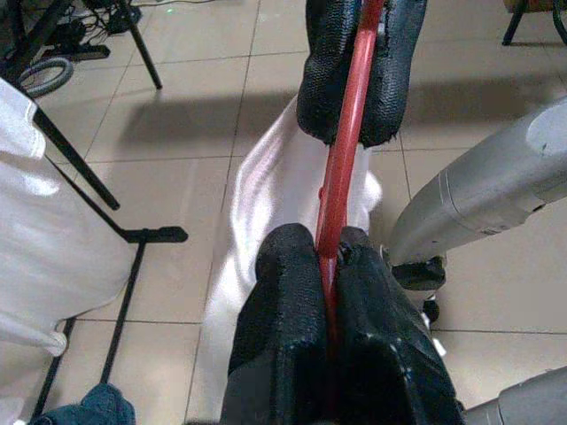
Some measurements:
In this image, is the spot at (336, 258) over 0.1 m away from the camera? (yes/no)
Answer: No.
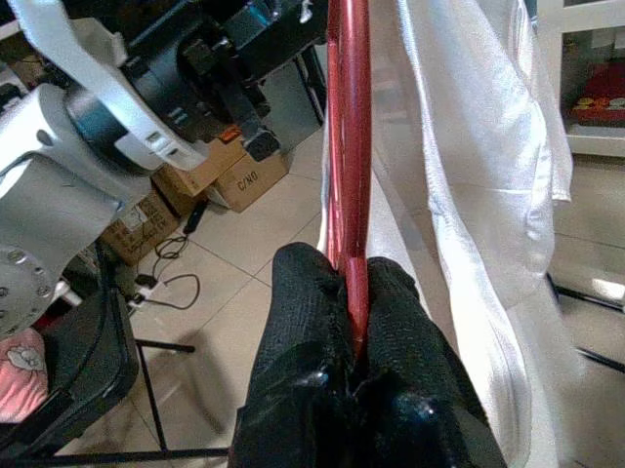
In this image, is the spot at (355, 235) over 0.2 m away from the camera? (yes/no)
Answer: No.
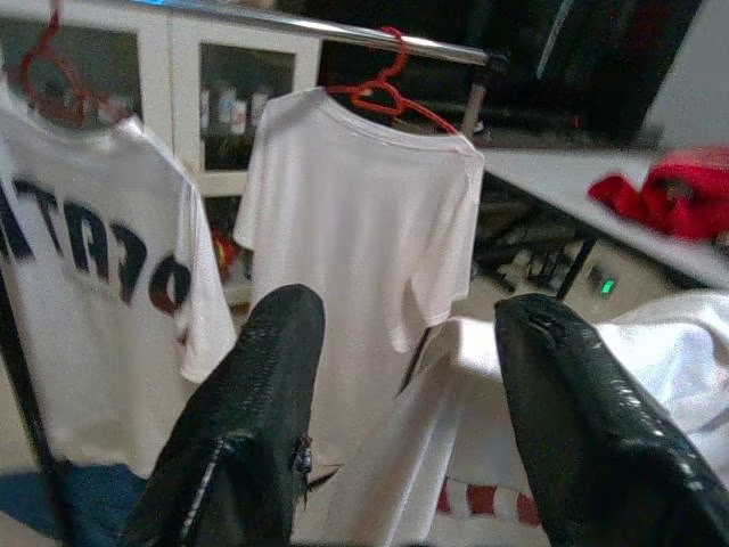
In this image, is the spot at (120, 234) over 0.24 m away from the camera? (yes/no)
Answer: Yes.
